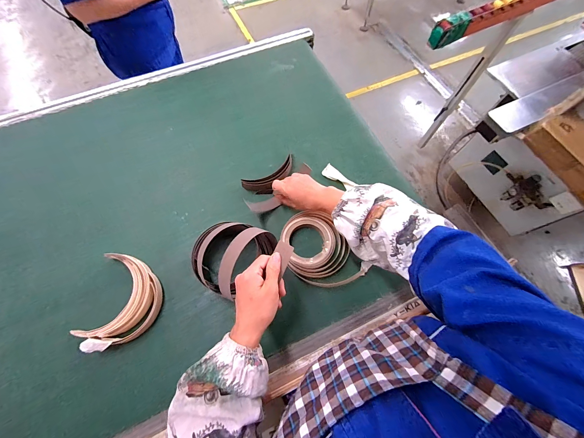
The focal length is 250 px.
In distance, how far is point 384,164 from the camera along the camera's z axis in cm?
61.9

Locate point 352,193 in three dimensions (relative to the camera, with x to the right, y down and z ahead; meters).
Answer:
(0.109, -0.047, 0.445)

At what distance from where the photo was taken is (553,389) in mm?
172

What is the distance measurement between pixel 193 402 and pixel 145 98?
2.382 feet

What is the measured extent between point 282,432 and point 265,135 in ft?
1.98

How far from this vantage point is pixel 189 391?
1.012 feet

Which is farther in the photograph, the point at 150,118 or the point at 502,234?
the point at 502,234

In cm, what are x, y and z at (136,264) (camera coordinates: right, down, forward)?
(-31.3, 9.1, 49.6)

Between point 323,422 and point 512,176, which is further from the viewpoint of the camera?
point 512,176

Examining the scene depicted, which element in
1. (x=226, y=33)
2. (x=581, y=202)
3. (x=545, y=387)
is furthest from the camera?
(x=226, y=33)

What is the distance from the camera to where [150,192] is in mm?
576

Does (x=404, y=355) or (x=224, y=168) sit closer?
(x=404, y=355)

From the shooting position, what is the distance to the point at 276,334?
0.46m

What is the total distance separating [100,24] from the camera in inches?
30.79

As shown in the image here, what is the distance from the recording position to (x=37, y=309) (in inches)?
19.55

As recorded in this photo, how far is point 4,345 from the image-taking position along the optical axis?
0.47 metres

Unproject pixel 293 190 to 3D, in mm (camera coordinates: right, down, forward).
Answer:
(2, -58, 493)

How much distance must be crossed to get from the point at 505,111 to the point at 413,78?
1590mm

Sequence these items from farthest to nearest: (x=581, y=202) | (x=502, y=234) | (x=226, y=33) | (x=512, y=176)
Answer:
(x=226, y=33)
(x=502, y=234)
(x=512, y=176)
(x=581, y=202)

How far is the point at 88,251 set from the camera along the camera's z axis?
52.4 centimetres

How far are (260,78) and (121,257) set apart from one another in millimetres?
594

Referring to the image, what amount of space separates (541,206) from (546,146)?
0.93 meters

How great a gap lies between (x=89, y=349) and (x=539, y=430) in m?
0.59
